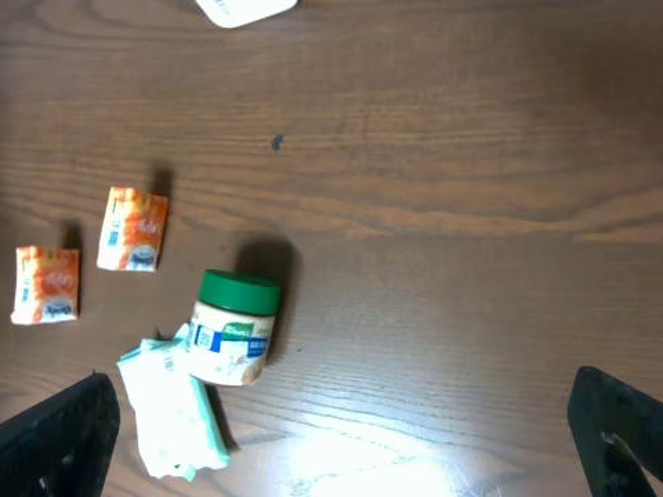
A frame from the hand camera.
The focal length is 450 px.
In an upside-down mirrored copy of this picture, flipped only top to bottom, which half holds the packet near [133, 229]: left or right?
Left.
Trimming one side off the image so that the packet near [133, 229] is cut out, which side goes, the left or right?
Left.
